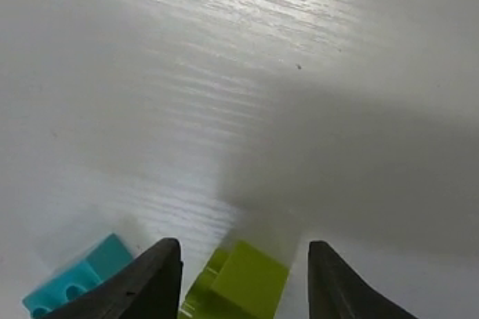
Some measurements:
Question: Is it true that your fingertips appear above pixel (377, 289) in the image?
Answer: Yes.

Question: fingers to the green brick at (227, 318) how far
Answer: 1.8 centimeters, roughly.

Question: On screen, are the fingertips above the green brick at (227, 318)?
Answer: Yes.

